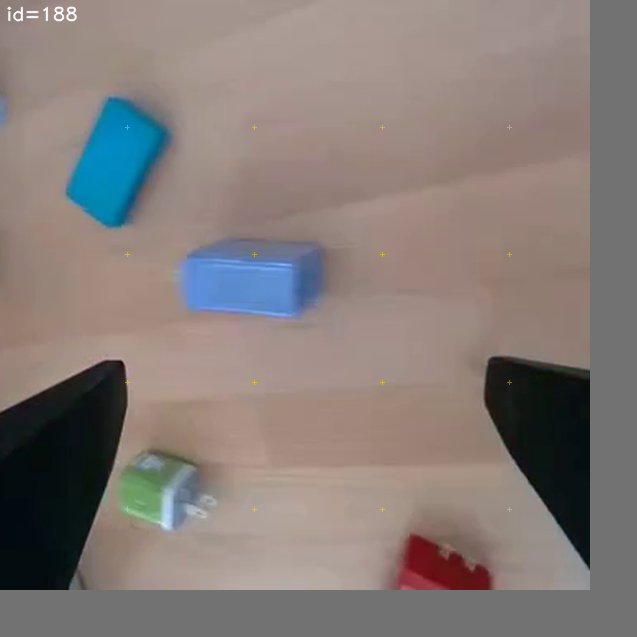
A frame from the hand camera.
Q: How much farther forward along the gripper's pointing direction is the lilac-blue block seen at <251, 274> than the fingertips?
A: For the fingertips to be even with the lilac-blue block seen at <251, 274>, the arm must advance 0.127 meters.
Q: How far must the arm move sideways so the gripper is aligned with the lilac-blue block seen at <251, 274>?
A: The lateral offset of the lilac-blue block seen at <251, 274> from the gripper fingertips is 0.016 meters left.
